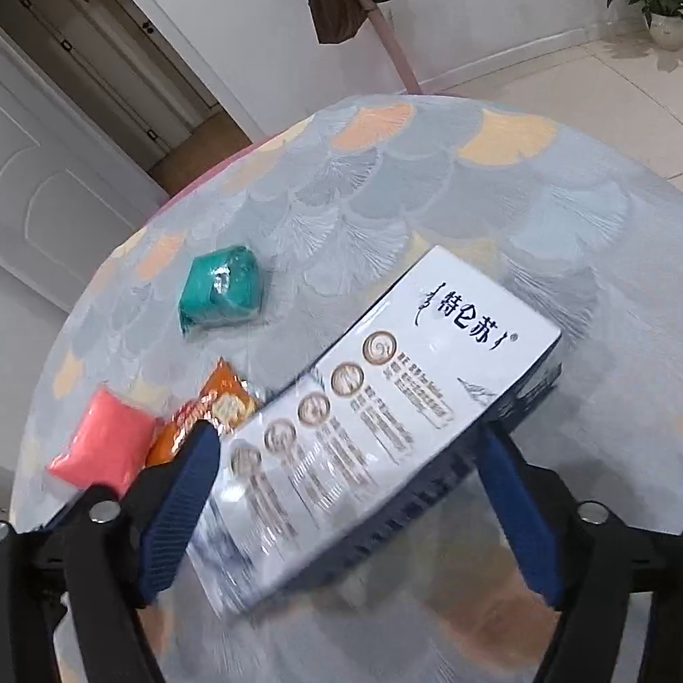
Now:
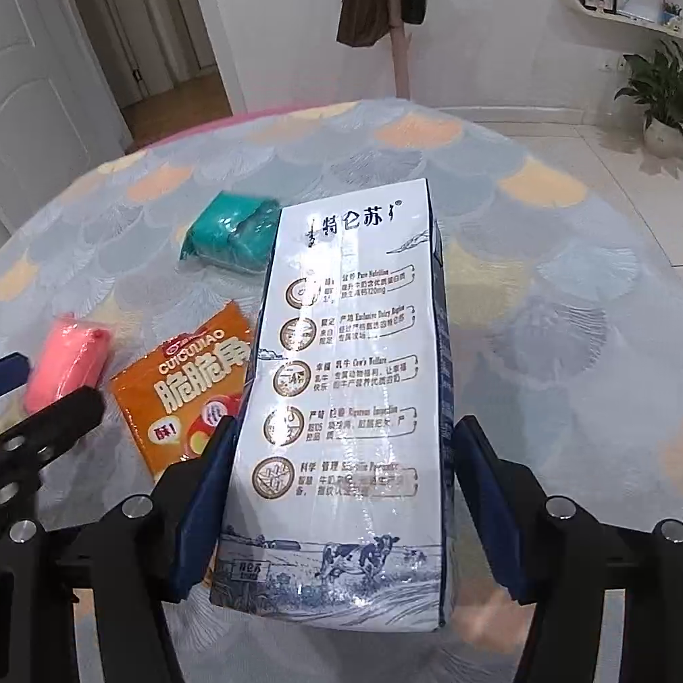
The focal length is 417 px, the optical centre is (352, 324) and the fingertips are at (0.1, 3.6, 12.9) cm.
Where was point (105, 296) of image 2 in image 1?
[135, 375]
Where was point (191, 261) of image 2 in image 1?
[194, 330]
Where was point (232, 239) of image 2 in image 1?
[215, 297]
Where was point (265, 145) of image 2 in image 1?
[239, 190]
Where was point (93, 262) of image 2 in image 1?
[122, 346]
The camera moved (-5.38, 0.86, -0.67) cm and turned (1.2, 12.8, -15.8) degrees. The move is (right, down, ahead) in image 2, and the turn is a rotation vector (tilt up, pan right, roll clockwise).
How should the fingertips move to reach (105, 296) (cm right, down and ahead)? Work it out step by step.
In image 1: (135, 375)
Lens distortion: large, but it mostly cancels out here
Corrected for the turn = (135, 375) rotated by (-1.2, -12.8, 15.8) degrees = (-9, 307)
Parallax in x = -9 - 105 = -114 px
Pixels from centre = -9 - 352 = -361 px
Depth = (focal length * move right - pixels from centre * move ahead) / parallax = (417 * (-5.38) - (-361) * (-0.67)) / (-114) = (-2243.46 - 241.87) / (-114) = -2485.33 / (-114) = 21.8 cm
Right of the camera ~ -14.8 cm
Down from the camera ~ -1.7 cm
Offset = (right, down, depth) - fingertips = (-14.8, -1.7, 21.8) - (0.1, 3.6, 12.9) = (-14.9, -5.3, 8.9) cm
Is that point where the fingertips would close? no
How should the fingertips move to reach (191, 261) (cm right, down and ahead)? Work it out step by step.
In image 1: (194, 330)
Lens distortion: small
Corrected for the turn = (194, 330) rotated by (-1.2, -12.8, 15.8) degrees = (81, 278)
Parallax in x = 81 - 191 = -110 px
Pixels from centre = 81 - 352 = -271 px
Depth = (focal length * move right - pixels from centre * move ahead) / parallax = (417 * (-5.38) - (-271) * (-0.67)) / (-110) = (-2243.46 - 181.57) / (-110) = -2425.03 / (-110) = 22.0 cm
Right of the camera ~ -9.0 cm
Down from the camera ~ -3.5 cm
Offset = (right, down, depth) - fingertips = (-9.0, -3.5, 22.0) - (0.1, 3.6, 12.9) = (-9.1, -7.1, 9.1) cm
Is that point where the fingertips would close? no
